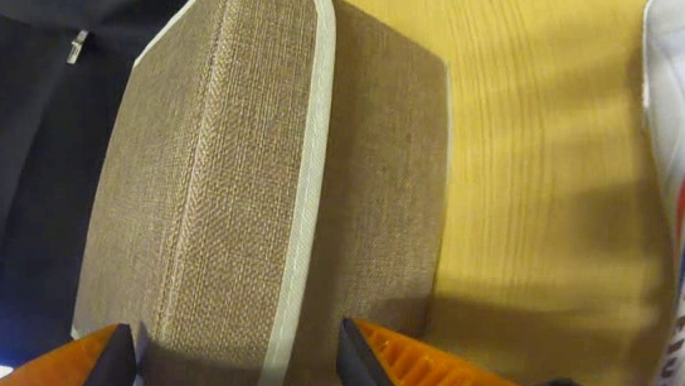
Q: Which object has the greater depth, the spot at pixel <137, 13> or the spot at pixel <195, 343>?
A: The spot at pixel <137, 13>.
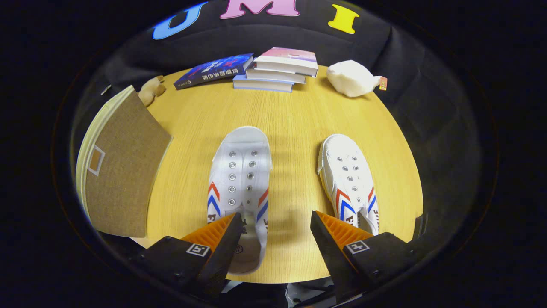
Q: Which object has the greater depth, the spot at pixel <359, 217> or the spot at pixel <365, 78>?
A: The spot at pixel <365, 78>.
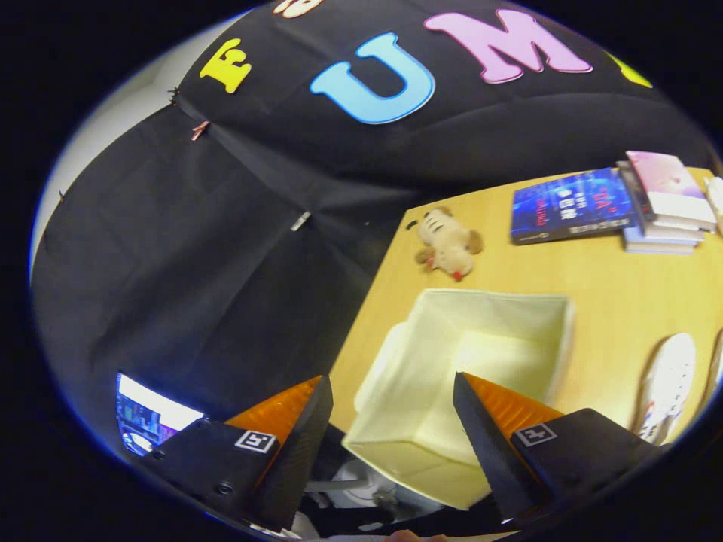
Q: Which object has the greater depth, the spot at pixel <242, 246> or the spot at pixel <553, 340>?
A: The spot at pixel <242, 246>.
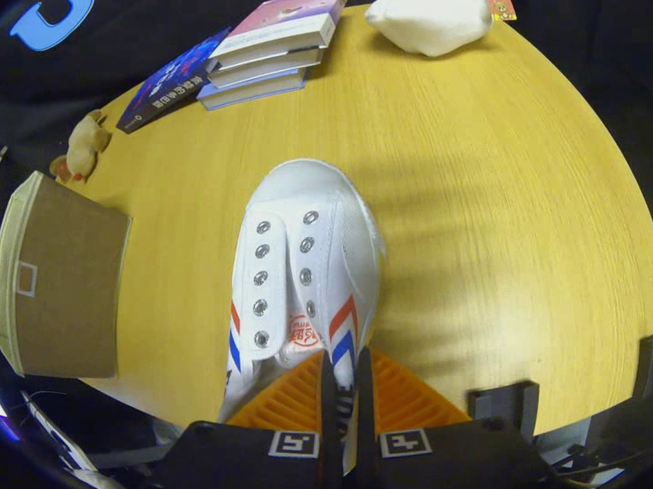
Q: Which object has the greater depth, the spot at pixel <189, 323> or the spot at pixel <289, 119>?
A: The spot at pixel <289, 119>.
